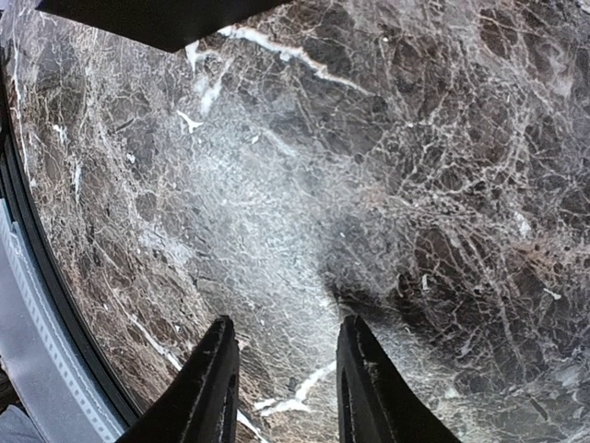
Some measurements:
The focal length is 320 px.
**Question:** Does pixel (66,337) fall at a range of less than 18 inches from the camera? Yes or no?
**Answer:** yes

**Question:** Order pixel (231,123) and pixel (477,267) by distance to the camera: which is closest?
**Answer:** pixel (477,267)

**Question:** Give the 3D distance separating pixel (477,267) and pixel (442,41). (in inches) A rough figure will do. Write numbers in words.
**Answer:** three inches

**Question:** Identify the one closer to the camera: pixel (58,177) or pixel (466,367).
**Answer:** pixel (466,367)

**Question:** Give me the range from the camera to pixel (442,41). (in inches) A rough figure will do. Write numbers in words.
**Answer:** three inches

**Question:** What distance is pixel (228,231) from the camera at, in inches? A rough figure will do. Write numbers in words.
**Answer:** five inches

